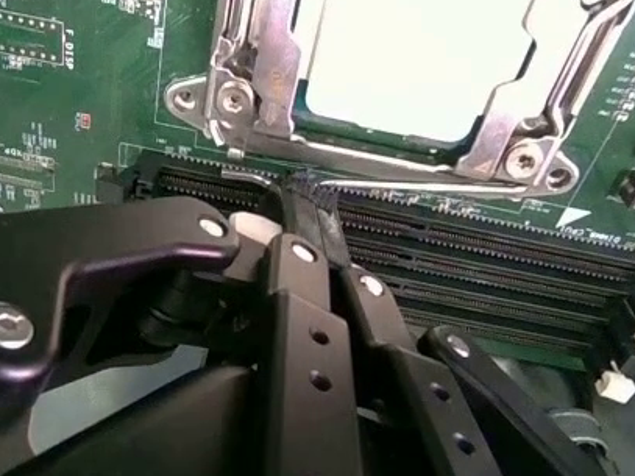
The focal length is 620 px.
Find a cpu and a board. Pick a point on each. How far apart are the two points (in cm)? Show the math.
Cpu: pixel (420, 24), depth ≈ 12.7 cm
Board: pixel (60, 86), depth ≈ 15.3 cm
Offset in the image plane ≈ 8.2 cm
Depth offset = 15.3 - 12.7 = 2.6 cm
Straight-line distance = √(offset in the image plane² + depth offset²) = √(8.2² + 2.6²) = 8.6 cm
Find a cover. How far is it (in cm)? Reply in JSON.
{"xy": [280, 58], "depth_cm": 13.5}
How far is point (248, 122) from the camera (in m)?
0.147
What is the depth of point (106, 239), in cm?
10.0
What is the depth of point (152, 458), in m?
0.072
